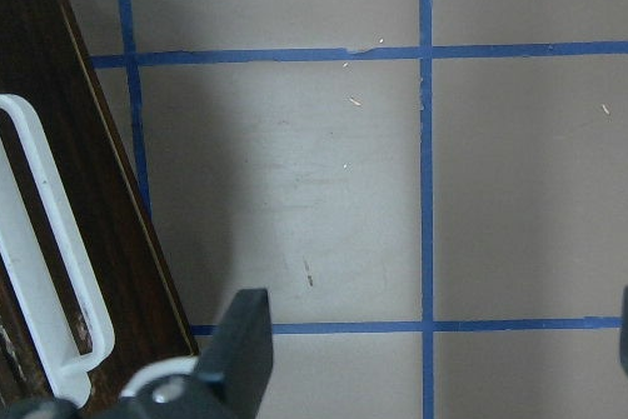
Operator: The white handle: lateral and vertical shift needed to align the TCP? Use a full sentence.
Robot: For a straight-on approach to the white handle, shift the end effector 20.6 centimetres to the left and 11.2 centimetres down.
Operator: Robot, how far forward along the tool axis is the white handle from your fingertips? Use a full sentence.
Robot: Looking down the gripper's axis, the fingertips are behind the white handle by 14.7 centimetres.
